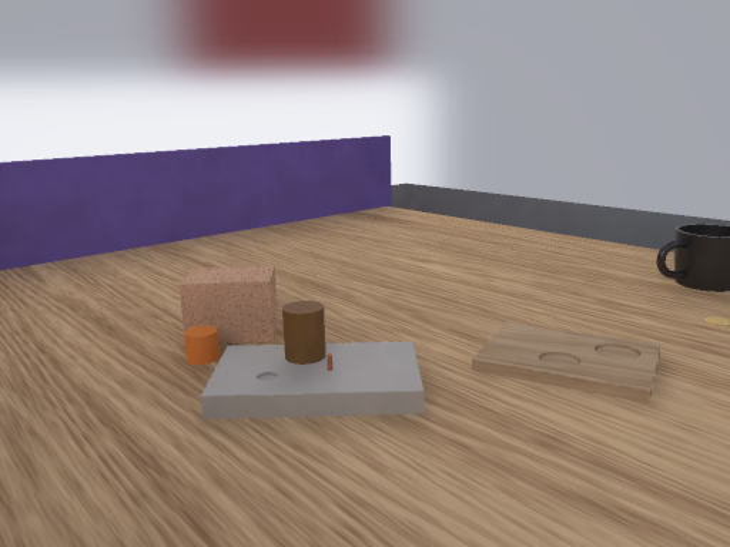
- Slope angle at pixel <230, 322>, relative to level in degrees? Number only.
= 90
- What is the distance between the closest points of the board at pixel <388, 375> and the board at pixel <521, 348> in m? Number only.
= 0.050
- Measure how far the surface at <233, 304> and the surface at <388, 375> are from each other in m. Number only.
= 0.196
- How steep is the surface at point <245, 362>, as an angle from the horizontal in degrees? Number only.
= 0
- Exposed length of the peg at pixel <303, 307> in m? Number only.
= 0.045
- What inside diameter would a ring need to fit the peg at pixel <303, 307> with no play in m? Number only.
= 0.036
